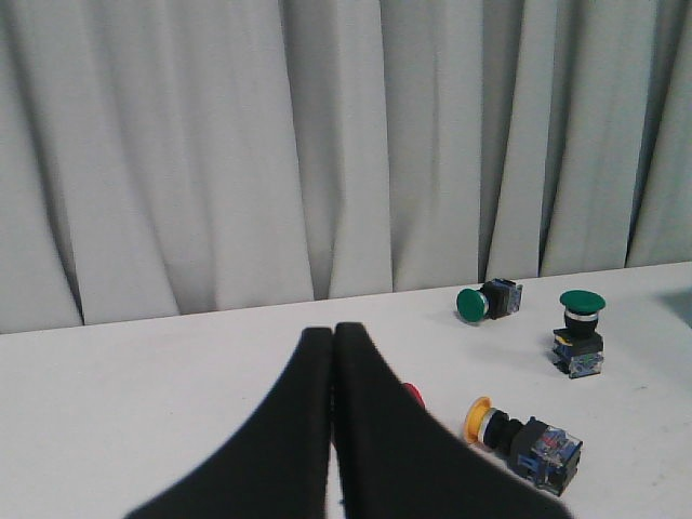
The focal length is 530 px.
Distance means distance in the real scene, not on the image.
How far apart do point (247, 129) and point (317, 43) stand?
118mm

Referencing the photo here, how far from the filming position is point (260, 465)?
0.07 meters

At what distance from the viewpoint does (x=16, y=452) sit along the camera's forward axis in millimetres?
425

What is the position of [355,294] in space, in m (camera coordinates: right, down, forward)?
(0.011, 0.074, 0.668)

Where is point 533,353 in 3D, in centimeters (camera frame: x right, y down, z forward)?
(18.8, 11.8, 53.6)

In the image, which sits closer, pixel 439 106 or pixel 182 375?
pixel 182 375

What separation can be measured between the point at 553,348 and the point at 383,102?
30.8 cm

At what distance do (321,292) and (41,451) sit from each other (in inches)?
13.66

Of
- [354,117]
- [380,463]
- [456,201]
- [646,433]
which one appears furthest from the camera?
[456,201]

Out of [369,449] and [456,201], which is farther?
[456,201]

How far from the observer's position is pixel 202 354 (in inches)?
22.03

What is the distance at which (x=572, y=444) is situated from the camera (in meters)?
0.37

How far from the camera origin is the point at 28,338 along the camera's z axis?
598mm

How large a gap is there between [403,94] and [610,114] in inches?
9.80

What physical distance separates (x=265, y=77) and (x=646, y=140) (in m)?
0.47

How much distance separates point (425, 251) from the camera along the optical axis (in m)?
0.67

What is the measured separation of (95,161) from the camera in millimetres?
557

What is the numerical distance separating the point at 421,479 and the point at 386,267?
0.60m

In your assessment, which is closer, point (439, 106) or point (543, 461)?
point (543, 461)

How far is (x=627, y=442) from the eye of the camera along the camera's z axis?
1.364 feet

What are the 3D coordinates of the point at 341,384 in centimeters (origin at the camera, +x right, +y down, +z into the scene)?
(-0.1, 2.7, 9.7)

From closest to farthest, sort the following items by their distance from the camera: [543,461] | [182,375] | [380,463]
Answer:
[380,463] → [543,461] → [182,375]

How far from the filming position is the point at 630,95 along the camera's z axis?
0.63 metres
